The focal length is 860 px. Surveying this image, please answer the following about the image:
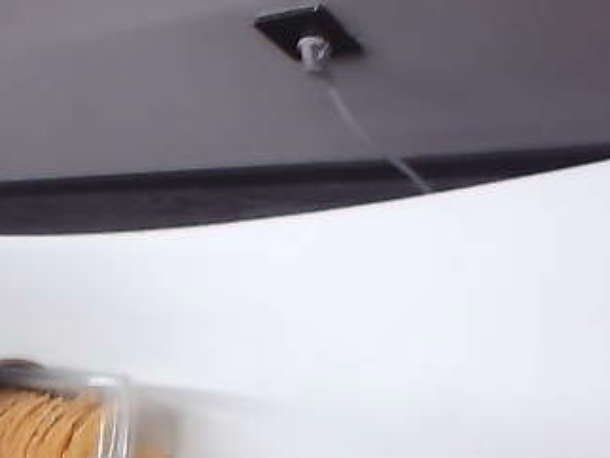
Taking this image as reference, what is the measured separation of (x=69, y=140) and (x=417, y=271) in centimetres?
113.3

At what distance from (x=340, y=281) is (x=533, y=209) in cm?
8.6

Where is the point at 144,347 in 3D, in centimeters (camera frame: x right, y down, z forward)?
(-7.6, 5.6, 41.4)

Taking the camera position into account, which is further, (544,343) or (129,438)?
(129,438)

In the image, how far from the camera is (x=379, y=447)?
0.33m

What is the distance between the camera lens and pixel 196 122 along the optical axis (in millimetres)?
1199

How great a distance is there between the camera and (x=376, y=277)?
0.36 metres

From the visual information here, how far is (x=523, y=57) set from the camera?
85.6cm

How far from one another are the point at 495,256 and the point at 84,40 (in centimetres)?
78.9

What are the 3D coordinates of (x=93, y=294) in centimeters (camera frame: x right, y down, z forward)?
(-11.0, 3.4, 44.8)

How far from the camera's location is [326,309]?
1.197 feet

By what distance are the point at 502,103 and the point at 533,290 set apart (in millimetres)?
673

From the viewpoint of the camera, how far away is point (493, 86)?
0.92m

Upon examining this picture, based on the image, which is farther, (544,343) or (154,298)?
(154,298)

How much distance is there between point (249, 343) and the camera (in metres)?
0.38

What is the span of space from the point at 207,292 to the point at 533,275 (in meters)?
0.16

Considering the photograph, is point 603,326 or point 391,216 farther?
point 391,216

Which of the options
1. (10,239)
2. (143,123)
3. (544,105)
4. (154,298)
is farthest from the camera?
(143,123)

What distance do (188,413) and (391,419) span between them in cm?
10.0

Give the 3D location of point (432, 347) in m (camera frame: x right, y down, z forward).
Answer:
(0.048, 0.044, 0.332)

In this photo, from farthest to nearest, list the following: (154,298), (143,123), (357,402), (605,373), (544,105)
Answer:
(143,123) > (544,105) > (154,298) > (357,402) > (605,373)

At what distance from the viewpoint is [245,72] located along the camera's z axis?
101.5cm

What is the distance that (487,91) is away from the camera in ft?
3.08
